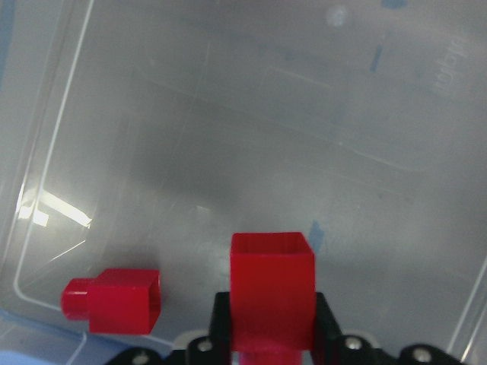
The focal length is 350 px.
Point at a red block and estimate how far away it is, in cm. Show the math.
Location: (119, 302)
Edge pixels: (61, 301), (160, 301)
Apparent size = 160 - 61 = 99 px
Actual size ≈ 6.0 cm
Depth = focal length * actual size / apparent size = 350 * 6.0 / 99 = 21.2 cm
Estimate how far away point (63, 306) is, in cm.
21.8
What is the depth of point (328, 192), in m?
0.24
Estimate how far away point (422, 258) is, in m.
0.25
